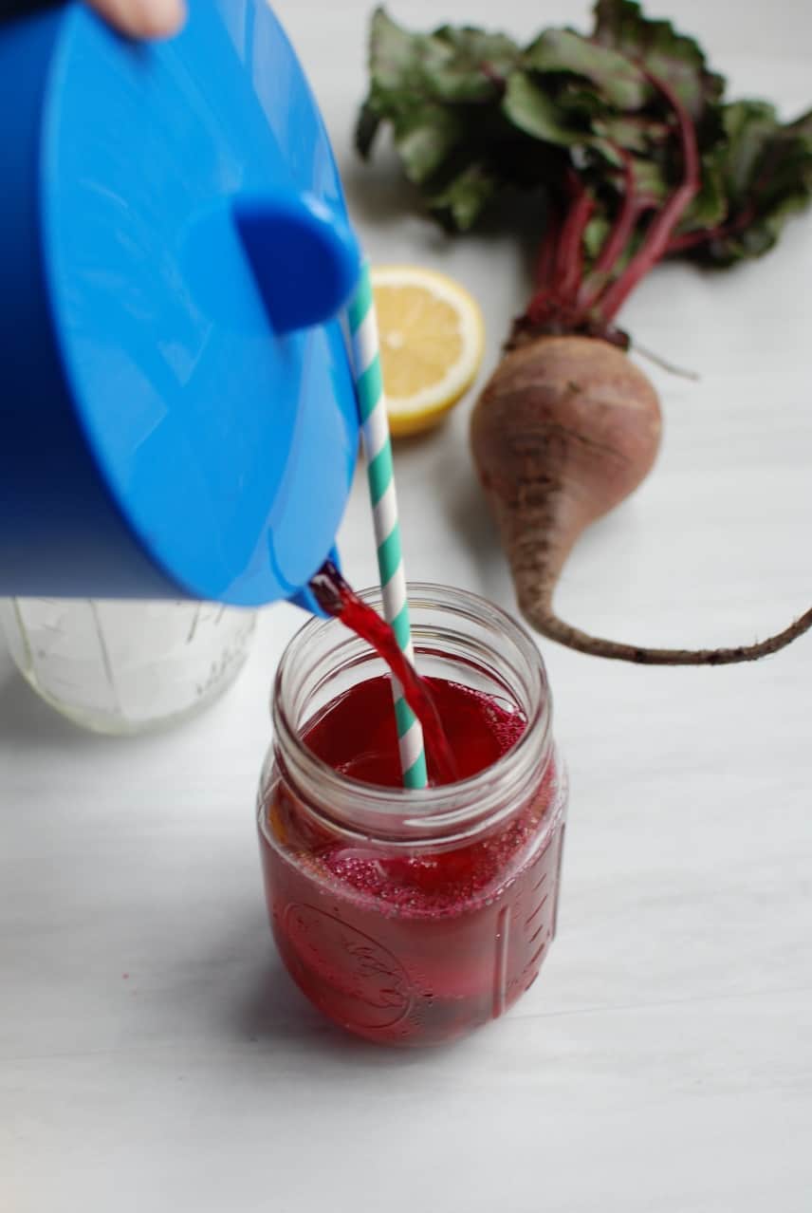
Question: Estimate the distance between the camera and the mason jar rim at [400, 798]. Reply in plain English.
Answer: Approximately 505 millimeters.

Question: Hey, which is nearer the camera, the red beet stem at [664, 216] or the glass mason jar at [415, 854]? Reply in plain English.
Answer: Looks like the glass mason jar.

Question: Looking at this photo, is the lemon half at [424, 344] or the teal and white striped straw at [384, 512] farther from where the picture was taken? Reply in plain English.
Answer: That would be the lemon half.

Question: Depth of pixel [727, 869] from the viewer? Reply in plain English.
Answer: Roughly 616 millimeters.

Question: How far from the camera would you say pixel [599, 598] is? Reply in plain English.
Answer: The camera is 692 millimeters from pixel [599, 598].

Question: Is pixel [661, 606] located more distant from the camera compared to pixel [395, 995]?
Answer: yes

